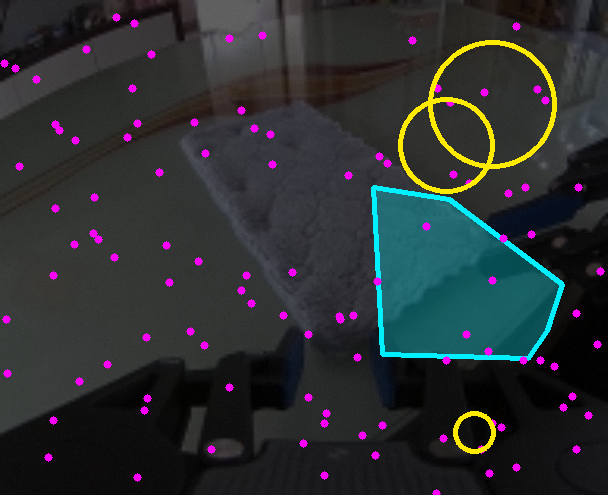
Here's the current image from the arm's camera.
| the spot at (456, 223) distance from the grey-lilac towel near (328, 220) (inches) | 3.0 |
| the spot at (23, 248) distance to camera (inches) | 9.4 |
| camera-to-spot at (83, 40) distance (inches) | 48.6 |
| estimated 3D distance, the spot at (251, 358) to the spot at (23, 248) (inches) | 9.8 |
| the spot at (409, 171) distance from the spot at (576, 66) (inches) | 20.4 |
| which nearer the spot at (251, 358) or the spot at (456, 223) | spot at (251, 358) |
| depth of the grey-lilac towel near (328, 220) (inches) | 8.7 |
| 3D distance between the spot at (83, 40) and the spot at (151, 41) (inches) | 12.3 |
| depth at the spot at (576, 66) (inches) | 19.1 |
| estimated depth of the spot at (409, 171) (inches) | 10.5 |
